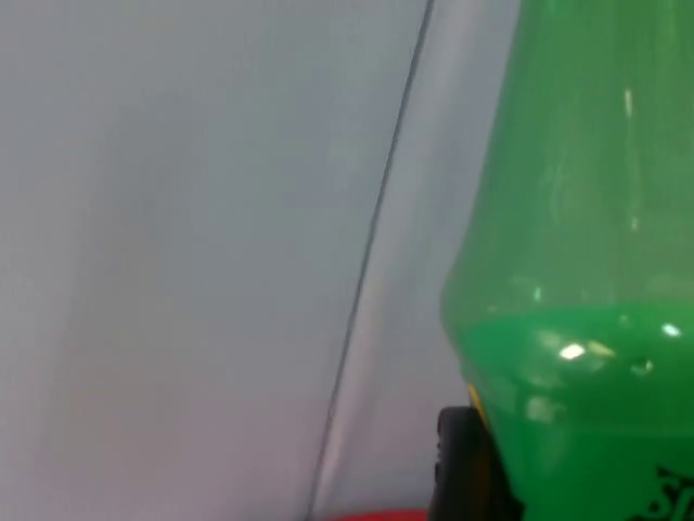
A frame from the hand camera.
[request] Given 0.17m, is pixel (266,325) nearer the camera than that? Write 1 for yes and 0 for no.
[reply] 0
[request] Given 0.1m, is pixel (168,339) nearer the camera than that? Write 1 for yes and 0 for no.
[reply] 0
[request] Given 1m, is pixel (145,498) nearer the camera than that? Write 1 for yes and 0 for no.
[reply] 1
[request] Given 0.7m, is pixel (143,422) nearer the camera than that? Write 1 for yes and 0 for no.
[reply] 1
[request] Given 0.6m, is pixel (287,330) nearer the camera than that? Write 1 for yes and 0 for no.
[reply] 1
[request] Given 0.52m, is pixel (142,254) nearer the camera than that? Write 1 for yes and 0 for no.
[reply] 1
